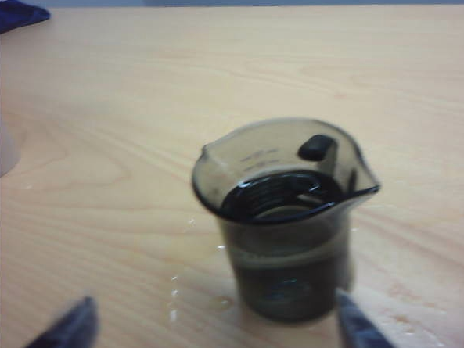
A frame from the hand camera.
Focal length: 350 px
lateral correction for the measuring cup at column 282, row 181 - Right
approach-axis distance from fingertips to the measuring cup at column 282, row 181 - 6.4 centimeters
